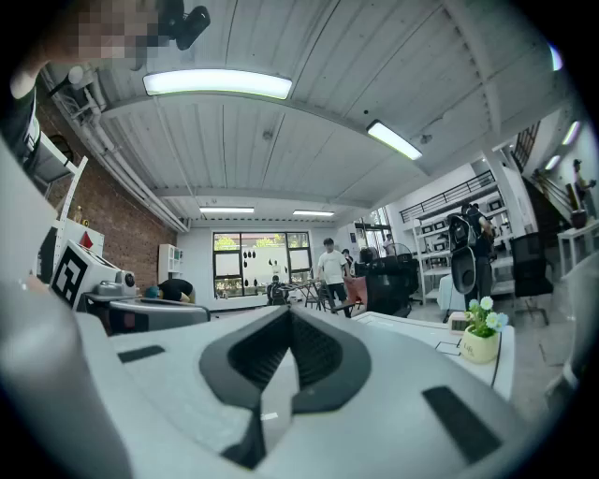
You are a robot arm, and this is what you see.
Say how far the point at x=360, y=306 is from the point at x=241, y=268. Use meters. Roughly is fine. Around 3.58 meters.
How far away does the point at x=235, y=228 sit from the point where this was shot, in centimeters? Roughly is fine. It's roughly 440 centimeters from the lens.
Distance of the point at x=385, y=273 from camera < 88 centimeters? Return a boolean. False
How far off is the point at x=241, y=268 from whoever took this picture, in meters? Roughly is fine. Depth: 4.32 meters.
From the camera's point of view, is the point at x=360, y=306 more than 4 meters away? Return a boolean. False
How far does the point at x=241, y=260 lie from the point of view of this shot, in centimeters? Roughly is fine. Roughly 437 centimeters.
